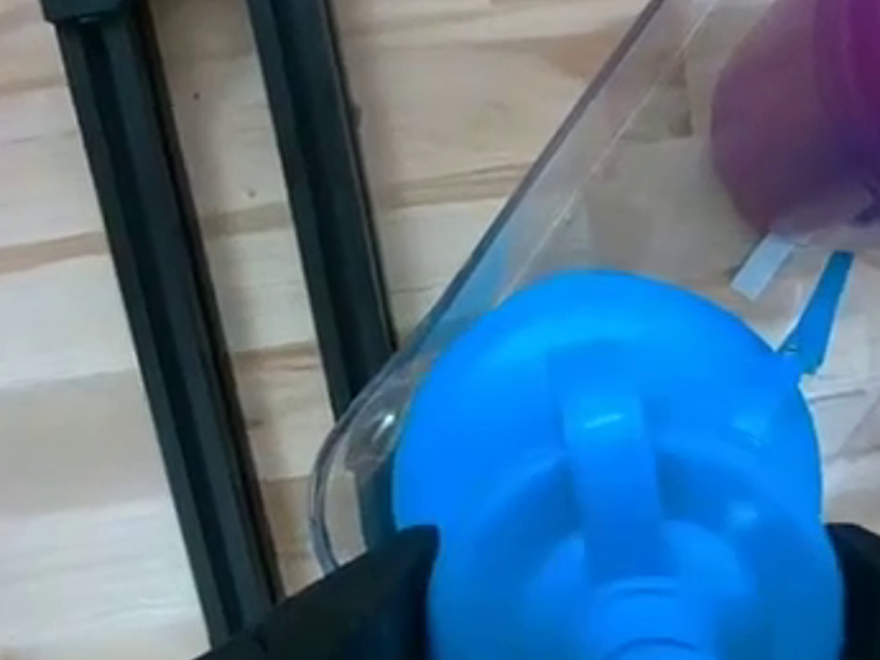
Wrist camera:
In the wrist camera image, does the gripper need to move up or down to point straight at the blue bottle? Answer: up
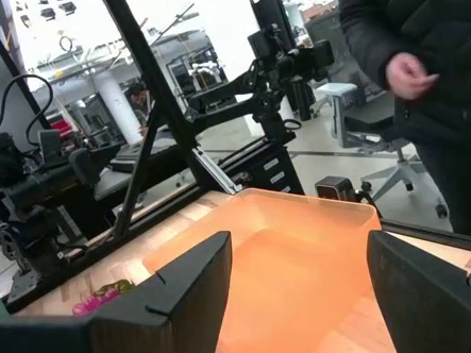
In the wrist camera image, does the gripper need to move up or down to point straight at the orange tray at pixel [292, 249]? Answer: down
